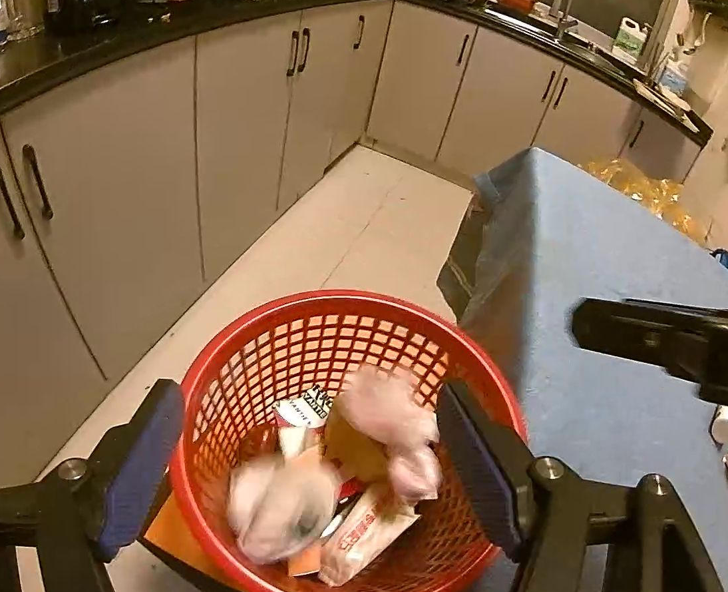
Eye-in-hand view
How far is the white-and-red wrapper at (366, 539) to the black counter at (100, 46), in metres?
Roughly 0.645 metres.

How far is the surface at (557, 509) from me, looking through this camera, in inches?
About 2.5 inches from the camera.

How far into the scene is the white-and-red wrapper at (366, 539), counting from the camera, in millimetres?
I'd estimate 255 millimetres.

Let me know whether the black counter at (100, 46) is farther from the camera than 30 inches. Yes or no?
No.

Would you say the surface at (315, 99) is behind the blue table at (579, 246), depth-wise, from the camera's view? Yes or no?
Yes.

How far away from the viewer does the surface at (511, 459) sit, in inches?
Approximately 3.2 inches.

